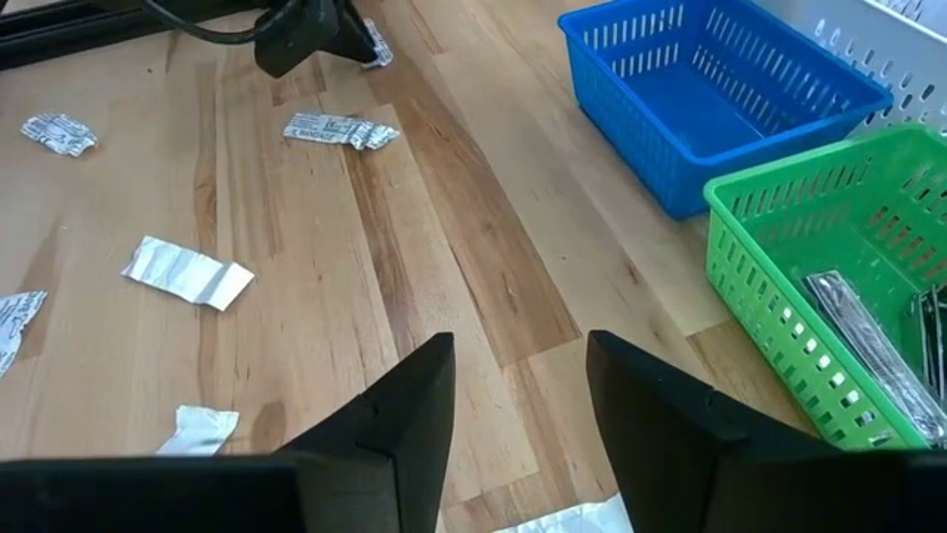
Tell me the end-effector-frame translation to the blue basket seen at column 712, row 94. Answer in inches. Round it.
6in right, 2in up, 10in forward

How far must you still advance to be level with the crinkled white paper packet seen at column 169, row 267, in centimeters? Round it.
about 17cm

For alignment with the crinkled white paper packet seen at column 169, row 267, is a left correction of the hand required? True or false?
true

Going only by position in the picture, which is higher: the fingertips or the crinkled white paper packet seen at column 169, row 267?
the crinkled white paper packet seen at column 169, row 267

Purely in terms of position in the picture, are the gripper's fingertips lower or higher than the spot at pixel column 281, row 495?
higher

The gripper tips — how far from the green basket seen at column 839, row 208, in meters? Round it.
about 0.22m

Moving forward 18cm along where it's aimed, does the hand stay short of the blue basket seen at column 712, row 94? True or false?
true

